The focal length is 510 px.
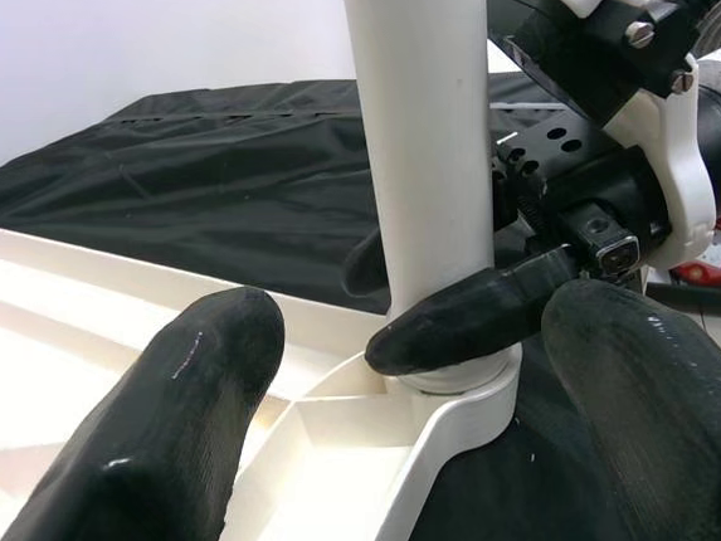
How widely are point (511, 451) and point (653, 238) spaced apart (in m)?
0.094

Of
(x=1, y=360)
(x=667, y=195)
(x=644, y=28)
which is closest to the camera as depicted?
(x=644, y=28)

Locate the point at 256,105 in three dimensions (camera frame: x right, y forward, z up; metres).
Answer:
(-0.130, 0.636, 0.205)

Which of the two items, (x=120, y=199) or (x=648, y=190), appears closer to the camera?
(x=648, y=190)

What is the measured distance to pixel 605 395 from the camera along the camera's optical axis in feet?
0.252

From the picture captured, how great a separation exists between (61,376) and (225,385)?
23.9 centimetres

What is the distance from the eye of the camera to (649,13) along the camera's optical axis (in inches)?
4.91

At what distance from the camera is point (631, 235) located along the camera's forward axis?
0.147m

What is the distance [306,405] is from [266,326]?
0.381ft

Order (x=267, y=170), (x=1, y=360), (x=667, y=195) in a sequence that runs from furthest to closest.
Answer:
1. (x=267, y=170)
2. (x=1, y=360)
3. (x=667, y=195)

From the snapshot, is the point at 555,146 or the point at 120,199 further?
the point at 120,199

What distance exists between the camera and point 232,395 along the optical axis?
0.076m

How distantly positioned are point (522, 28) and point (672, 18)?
37mm

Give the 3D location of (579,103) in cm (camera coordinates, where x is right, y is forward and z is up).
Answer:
(6.4, 14.7, 4.9)

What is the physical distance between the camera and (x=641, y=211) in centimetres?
15.9

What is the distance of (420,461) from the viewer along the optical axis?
0.561 ft

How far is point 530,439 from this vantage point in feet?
0.650

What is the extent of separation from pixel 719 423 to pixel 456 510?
13.9 centimetres

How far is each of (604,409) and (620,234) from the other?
8.7 cm

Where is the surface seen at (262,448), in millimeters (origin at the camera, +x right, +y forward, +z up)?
(-36, 188, -66)

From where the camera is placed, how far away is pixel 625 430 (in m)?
0.071

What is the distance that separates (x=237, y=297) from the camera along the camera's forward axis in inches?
3.62

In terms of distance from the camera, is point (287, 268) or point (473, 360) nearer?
point (473, 360)
